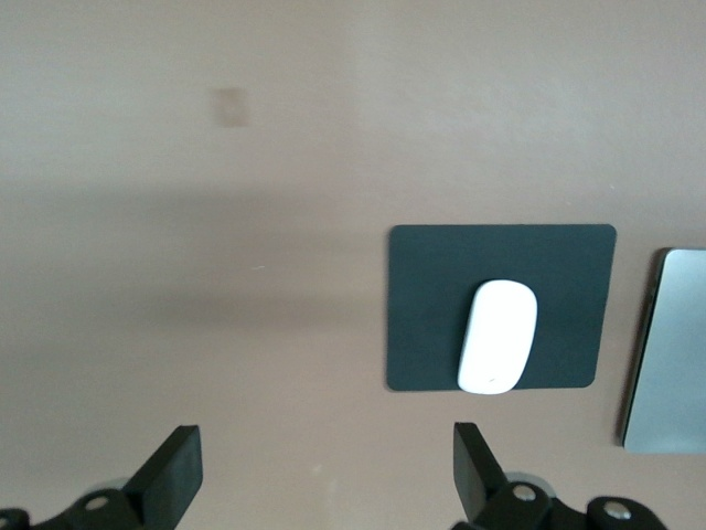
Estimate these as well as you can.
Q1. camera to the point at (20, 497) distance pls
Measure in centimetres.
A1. 42.9 centimeters

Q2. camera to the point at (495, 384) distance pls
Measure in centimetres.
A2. 39.6 centimeters

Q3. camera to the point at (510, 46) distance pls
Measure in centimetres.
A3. 34.0 centimeters

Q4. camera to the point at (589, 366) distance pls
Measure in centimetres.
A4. 41.3 centimeters

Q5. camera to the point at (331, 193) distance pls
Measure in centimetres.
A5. 36.5 centimeters

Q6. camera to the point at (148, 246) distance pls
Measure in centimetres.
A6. 37.1 centimeters

